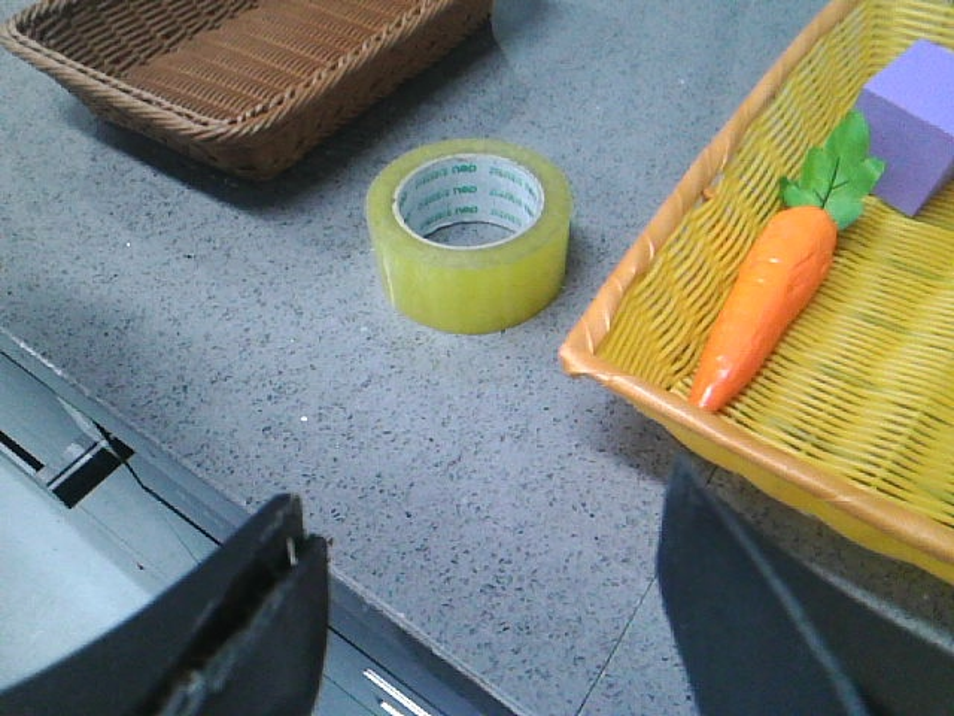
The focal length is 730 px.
direction to move the tape to reach the purple block at (905,103), left or right: right
In the image, the sideways direction away from the yellow basket at (842,425) for the gripper is left.
Horizontal move in the image needed to bring the toy carrot to the tape: left.
best vertical move in the frame to get closer to the purple block at (905,103): up
